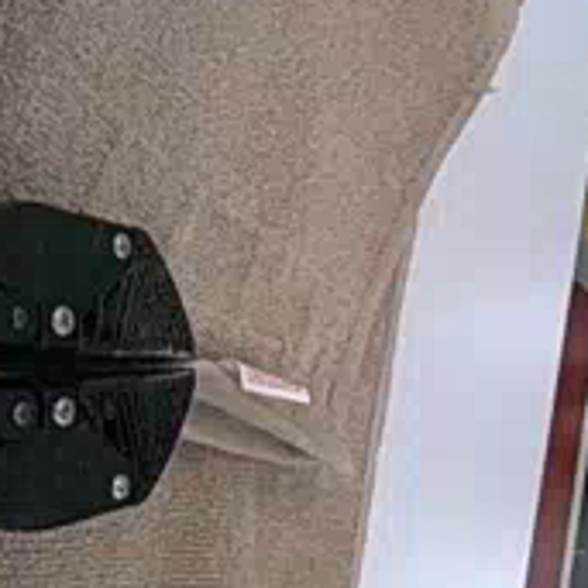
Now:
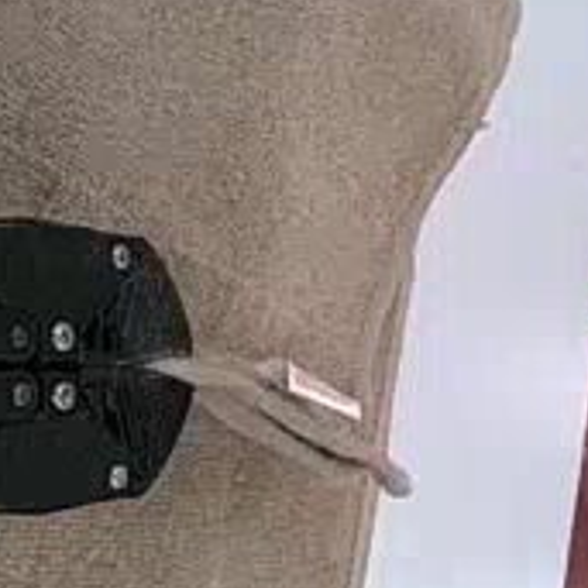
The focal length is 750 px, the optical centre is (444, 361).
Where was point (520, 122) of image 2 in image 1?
[513, 72]
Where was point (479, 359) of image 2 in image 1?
[472, 303]
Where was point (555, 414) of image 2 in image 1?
[534, 356]
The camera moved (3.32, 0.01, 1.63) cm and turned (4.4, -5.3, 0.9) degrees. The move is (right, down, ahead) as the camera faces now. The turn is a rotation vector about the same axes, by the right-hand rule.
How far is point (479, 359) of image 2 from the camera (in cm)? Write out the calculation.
Same point in image 1: (472, 303)
Lens distortion: small
Corrected for the turn = (472, 303) rotated by (-4.4, 5.3, -0.9) degrees = (541, 360)
Disparity in x = 541 - 479 = 62 px
Pixels from centre = 541 - 444 = 97 px
Depth = (focal length * move right - pixels from centre * move ahead) / disparity = (750 * 3.32 - 97 * 1.63) / 62 = (2490 - 158.11) / 62 = 2331.89 / 62 = 37.6 cm
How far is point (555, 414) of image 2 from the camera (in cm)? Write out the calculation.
Same point in image 1: (534, 356)
Lens distortion: small
Corrected for the turn = (534, 356) rotated by (-4.4, 5.3, -0.9) degrees = (606, 412)
Disparity in x = 606 - 555 = 51 px
Pixels from centre = 606 - 444 = 162 px
Depth = (focal length * move right - pixels from centre * move ahead) / disparity = (750 * 3.32 - 162 * 1.63) / 51 = (2490 - 264.06) / 51 = 2225.94 / 51 = 43.6 cm
